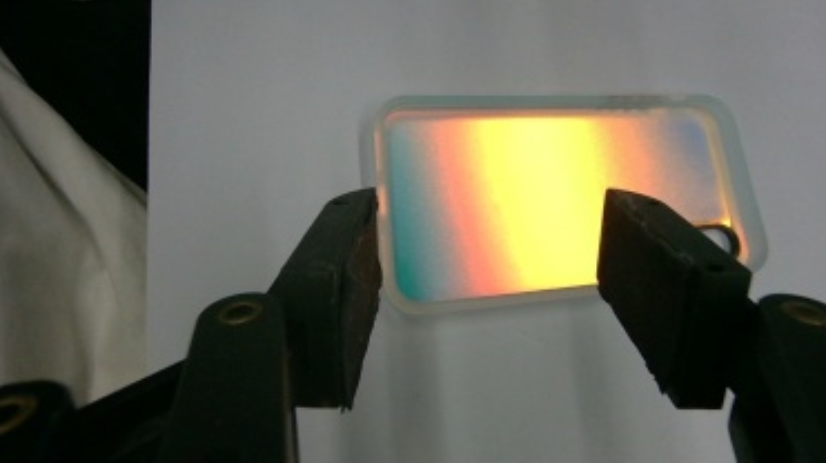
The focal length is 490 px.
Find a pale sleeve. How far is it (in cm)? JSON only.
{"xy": [47, 263], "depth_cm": 20.0}
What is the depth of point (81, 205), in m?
0.208
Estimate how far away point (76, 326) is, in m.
0.201
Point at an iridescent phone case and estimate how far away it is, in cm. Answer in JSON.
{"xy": [546, 196], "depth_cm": 18.0}
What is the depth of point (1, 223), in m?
0.194
